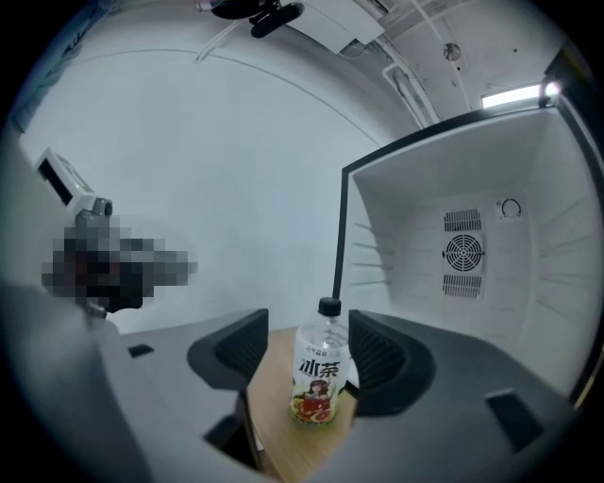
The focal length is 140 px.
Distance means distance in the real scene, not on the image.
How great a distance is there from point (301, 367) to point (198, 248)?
20.52 inches

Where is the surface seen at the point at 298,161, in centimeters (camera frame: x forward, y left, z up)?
(69.7, 3.0, 41.4)

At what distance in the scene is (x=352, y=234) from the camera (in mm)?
271

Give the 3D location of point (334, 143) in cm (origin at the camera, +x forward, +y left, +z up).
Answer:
(84.8, -20.4, 65.1)

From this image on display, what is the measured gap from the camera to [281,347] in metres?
0.36

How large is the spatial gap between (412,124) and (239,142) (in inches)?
132.50

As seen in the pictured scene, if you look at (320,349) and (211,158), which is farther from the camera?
(211,158)

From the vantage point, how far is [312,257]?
724mm

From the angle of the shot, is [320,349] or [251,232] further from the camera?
[251,232]

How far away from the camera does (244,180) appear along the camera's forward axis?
558mm

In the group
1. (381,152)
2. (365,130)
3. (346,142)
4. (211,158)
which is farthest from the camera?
(365,130)

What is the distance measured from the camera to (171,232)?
0.41 m

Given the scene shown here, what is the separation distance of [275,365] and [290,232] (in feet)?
1.69

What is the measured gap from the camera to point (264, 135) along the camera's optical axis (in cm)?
60.1

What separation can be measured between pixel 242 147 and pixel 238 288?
61.3 cm

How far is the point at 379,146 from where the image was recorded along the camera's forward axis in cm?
119.0

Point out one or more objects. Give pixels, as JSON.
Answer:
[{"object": "bottle", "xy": [318, 378]}, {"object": "fan grille", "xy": [462, 252]}]

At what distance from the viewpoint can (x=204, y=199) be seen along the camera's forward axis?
475 mm
